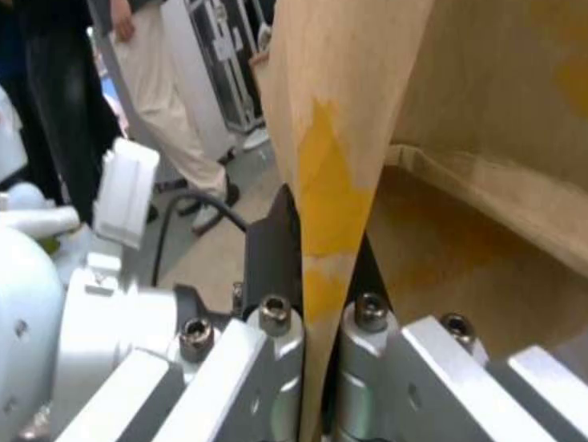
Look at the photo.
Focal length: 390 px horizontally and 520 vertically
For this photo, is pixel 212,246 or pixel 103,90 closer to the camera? Pixel 212,246 is the nearer one.
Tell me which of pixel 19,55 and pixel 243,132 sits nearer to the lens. That's pixel 19,55.
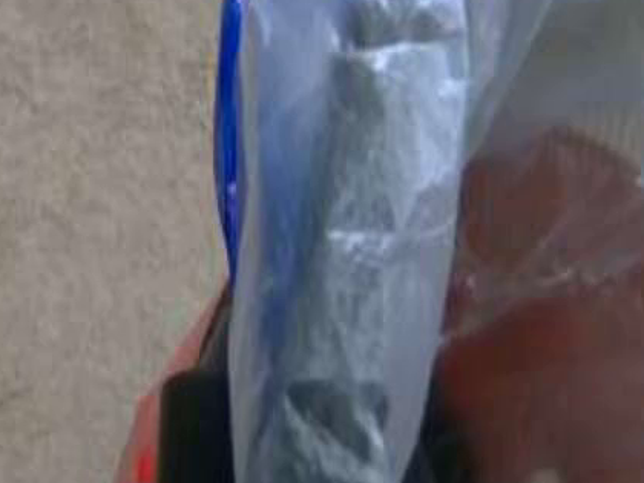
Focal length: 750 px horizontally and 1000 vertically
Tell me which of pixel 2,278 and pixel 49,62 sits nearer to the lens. That's pixel 2,278.
